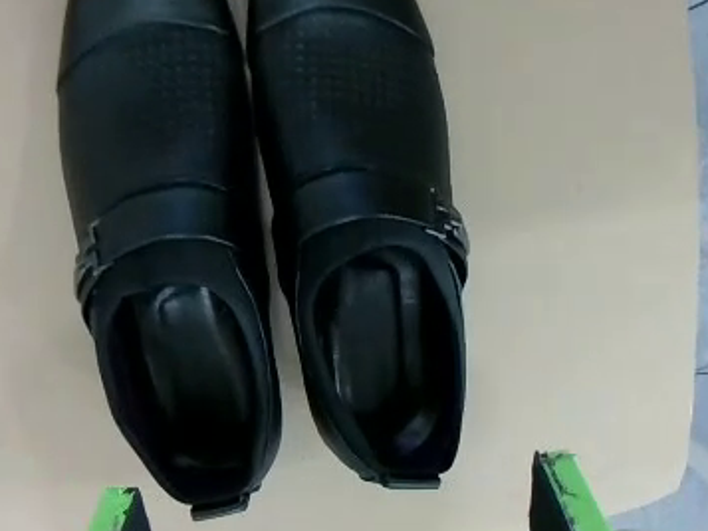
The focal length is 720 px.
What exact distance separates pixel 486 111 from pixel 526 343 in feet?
0.425

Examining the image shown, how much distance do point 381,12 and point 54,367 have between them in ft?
0.795

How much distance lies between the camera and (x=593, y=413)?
41.2 centimetres

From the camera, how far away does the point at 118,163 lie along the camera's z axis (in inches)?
10.70

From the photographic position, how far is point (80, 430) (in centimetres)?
36.6

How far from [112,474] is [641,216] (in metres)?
0.330

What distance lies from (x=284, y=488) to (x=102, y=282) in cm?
18.4

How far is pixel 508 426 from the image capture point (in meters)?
0.404

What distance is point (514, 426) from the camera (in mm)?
404

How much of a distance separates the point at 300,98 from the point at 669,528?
165.6 cm

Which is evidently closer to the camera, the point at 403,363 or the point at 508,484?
the point at 403,363

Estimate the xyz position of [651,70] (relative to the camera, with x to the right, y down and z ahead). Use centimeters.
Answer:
(16.5, -10.7, 36.7)

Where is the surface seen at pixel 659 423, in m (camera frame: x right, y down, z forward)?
(0.194, 0.100, 0.423)

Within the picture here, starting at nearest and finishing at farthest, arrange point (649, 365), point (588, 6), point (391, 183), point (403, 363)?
1. point (391, 183)
2. point (403, 363)
3. point (588, 6)
4. point (649, 365)

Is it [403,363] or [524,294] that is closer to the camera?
[403,363]

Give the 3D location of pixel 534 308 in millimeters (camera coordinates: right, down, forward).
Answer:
(99, 24, 388)

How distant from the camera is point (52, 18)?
31.5cm

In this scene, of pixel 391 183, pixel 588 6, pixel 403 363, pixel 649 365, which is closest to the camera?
pixel 391 183

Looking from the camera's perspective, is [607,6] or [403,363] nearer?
[403,363]

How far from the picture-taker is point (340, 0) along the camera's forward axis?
0.291 metres

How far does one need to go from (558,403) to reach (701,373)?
1.275 metres

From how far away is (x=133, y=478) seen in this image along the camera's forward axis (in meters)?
0.377

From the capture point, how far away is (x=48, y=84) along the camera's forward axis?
1.057ft
